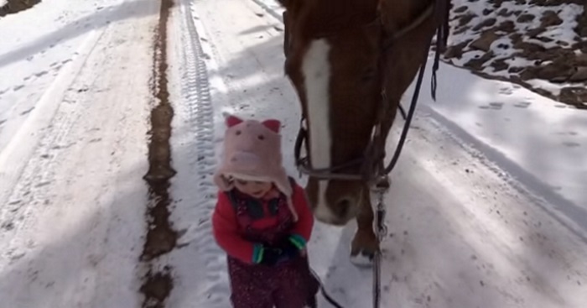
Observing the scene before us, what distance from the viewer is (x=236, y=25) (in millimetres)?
9242

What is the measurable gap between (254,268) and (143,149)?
2.61 m

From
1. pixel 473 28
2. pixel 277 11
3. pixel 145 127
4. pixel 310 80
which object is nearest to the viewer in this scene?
pixel 310 80

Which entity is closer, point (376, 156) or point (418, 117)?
point (376, 156)

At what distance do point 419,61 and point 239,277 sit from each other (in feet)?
4.22

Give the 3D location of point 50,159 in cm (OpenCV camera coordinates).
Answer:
(-201, 4, 461)

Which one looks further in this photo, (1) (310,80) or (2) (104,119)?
(2) (104,119)

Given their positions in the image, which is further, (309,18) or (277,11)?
(277,11)

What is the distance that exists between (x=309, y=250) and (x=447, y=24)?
4.73ft

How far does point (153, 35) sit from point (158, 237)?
6195mm

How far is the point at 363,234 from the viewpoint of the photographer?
3.01 m

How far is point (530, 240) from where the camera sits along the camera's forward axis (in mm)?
3135

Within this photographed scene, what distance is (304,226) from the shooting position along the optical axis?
2.28 metres

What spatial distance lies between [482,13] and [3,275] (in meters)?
6.63

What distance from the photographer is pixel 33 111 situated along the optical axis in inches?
226

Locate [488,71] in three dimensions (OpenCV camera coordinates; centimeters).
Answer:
(212, -89, 604)

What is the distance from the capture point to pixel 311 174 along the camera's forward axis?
2076 mm

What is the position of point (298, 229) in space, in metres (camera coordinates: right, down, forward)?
(0.02, 0.31, 2.26)

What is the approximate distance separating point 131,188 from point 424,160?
214 centimetres

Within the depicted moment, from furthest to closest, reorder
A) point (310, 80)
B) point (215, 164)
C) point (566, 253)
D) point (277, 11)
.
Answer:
1. point (277, 11)
2. point (215, 164)
3. point (566, 253)
4. point (310, 80)

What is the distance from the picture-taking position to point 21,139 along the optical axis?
5.04 meters

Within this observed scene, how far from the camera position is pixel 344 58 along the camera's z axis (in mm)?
1943

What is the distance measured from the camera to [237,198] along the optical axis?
2182 mm
